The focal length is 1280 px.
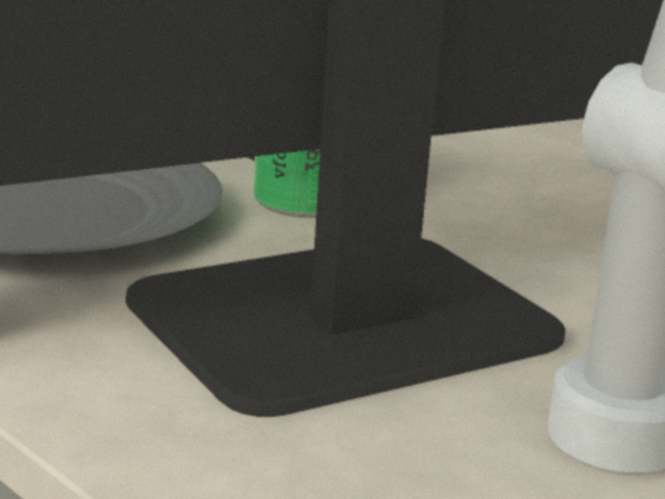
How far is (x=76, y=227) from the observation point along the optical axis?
847 mm

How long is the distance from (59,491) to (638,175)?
29.7 centimetres

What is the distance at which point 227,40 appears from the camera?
25.17 inches

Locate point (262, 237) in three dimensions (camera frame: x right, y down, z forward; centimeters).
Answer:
(-4.7, -0.8, 86.2)

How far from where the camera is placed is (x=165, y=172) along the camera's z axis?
932 mm

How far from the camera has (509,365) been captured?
2.324 feet

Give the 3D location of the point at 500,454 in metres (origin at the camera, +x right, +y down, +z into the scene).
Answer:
(0.082, 0.100, 0.620)

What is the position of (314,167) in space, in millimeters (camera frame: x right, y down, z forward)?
(-12, -57, 884)

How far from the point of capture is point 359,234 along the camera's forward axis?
0.692m

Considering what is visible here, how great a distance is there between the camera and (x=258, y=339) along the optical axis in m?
0.697

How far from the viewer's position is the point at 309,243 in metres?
0.858

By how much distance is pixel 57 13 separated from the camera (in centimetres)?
59.0

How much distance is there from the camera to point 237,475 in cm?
58.8
